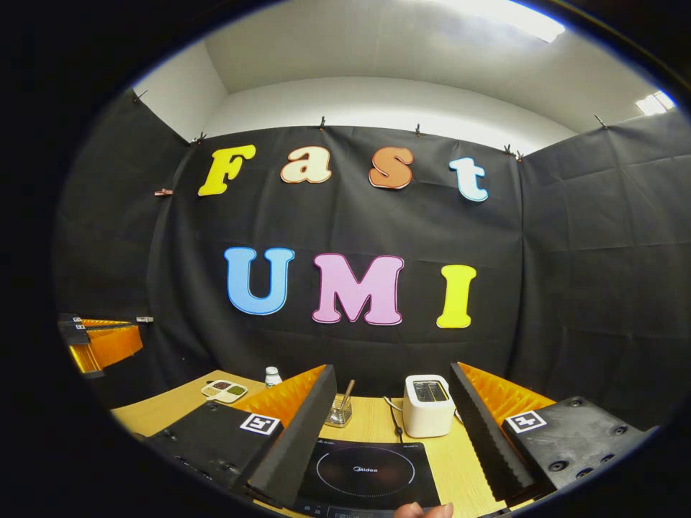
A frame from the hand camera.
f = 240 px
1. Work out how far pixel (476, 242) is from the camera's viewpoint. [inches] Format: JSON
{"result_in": 36.8}
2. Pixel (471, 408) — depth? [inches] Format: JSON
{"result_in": 3.2}
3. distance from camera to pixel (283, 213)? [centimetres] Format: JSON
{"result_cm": 102.7}
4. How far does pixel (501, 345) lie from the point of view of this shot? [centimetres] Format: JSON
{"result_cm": 85.2}
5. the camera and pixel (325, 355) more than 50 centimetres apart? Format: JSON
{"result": true}
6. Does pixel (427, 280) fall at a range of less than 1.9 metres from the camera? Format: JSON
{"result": true}
